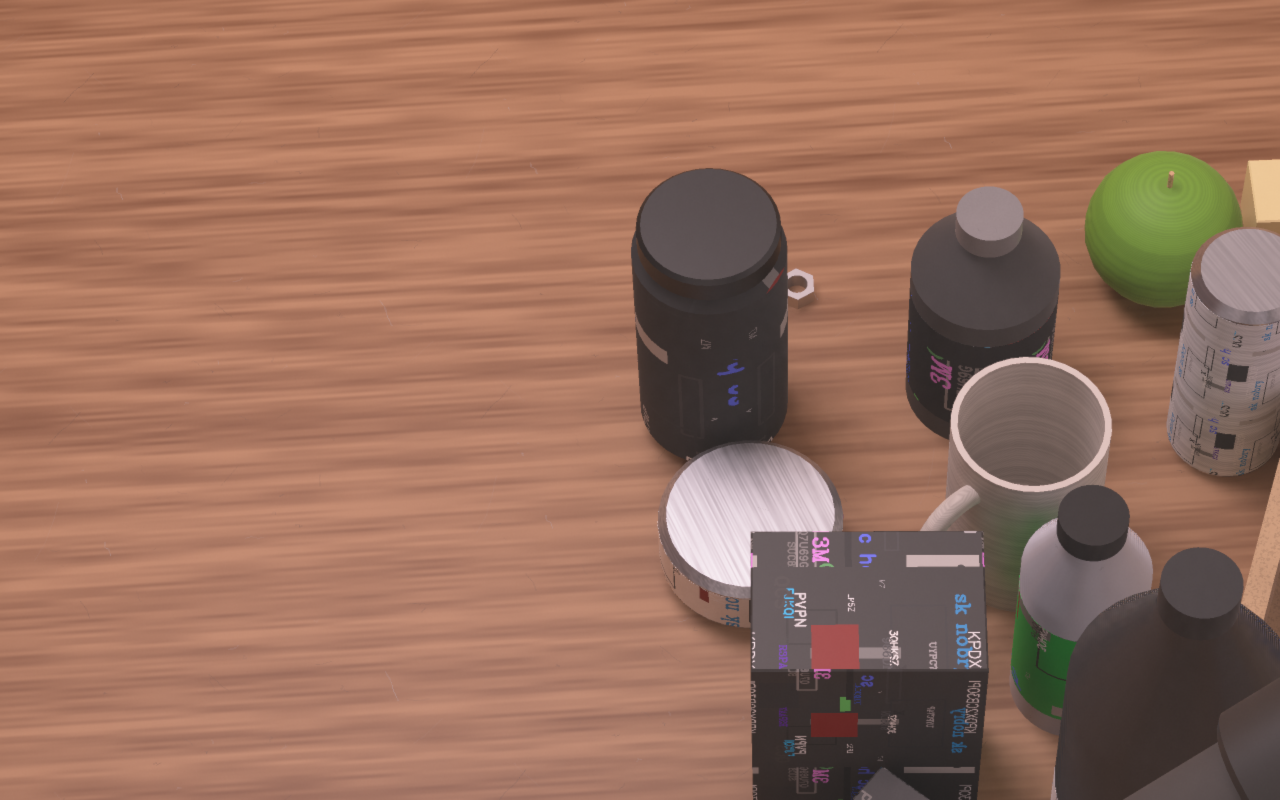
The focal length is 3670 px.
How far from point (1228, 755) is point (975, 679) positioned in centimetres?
28.2

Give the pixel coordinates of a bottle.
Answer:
(1070, 593)

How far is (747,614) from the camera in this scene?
1.667 m

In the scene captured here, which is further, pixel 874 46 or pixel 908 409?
pixel 874 46

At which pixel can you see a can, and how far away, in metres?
(1229, 356), 1.632 metres

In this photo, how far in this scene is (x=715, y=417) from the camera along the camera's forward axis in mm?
1691

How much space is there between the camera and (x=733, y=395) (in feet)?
5.506

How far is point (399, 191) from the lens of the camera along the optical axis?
1.826 meters

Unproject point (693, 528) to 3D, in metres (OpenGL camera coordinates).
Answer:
(0.024, -0.059, -1.672)

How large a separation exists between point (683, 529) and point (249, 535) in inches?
8.21

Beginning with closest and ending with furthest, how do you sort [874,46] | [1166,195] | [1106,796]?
[1106,796] < [1166,195] < [874,46]

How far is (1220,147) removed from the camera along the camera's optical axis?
1.824m

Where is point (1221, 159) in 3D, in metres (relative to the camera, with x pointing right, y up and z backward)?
(0.289, 0.119, -1.820)

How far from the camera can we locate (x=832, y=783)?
5.147ft

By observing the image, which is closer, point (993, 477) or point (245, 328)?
point (993, 477)

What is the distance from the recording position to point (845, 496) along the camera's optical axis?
5.641ft

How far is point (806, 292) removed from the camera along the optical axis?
1.774 metres

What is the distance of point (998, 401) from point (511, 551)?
239 millimetres

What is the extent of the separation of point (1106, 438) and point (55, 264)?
53.9 centimetres
